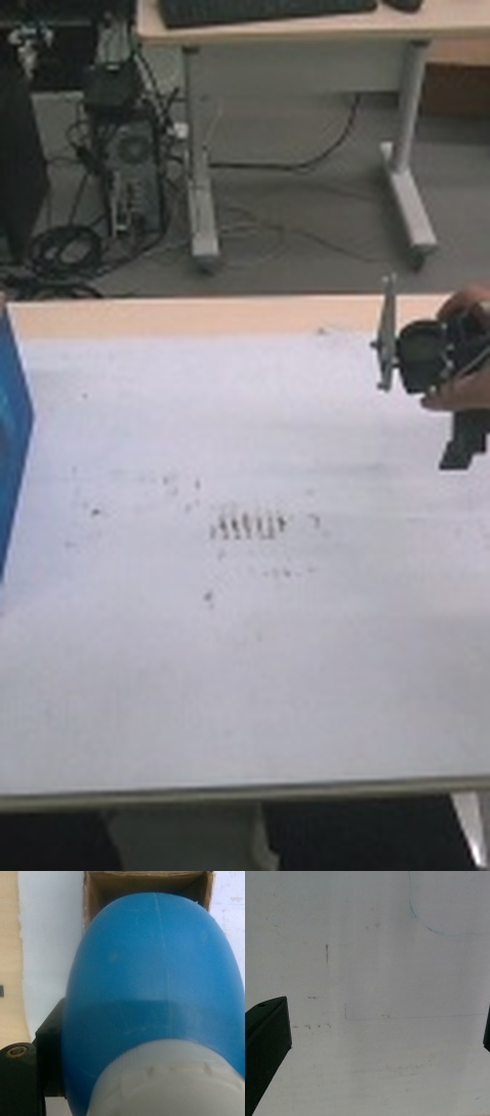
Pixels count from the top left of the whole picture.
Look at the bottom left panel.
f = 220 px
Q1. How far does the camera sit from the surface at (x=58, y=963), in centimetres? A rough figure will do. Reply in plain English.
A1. The surface at (x=58, y=963) appears at a camera distance of 36 cm.

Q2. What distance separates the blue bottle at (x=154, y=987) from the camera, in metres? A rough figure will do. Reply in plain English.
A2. The z-distance from the camera to the blue bottle at (x=154, y=987) is 0.07 m.

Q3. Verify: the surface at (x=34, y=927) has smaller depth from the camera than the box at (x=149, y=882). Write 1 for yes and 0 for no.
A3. 0

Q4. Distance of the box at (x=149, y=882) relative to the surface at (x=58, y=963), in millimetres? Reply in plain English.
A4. The surface at (x=58, y=963) and the box at (x=149, y=882) sit about 210 mm from each other.

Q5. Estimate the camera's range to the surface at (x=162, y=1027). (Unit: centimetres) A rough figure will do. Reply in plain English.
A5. The surface at (x=162, y=1027) has a depth from the camera of 6 cm.

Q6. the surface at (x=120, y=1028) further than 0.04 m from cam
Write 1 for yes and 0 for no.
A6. 1

